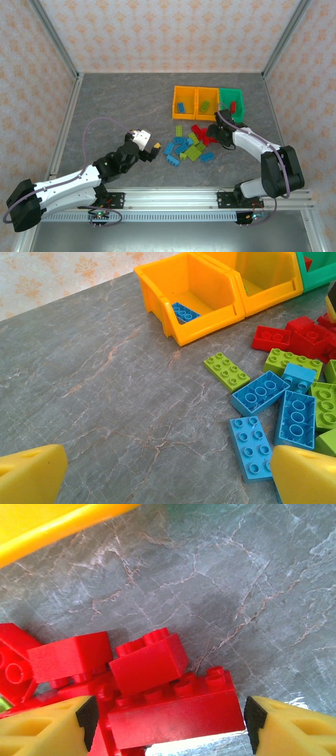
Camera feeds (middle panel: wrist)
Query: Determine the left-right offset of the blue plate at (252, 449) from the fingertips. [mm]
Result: right by 85 mm
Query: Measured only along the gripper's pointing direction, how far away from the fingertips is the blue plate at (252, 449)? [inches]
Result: roughly 3.4 in
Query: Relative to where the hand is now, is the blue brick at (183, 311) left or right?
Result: right
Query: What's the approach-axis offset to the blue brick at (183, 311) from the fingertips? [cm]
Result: roughly 31.2 cm
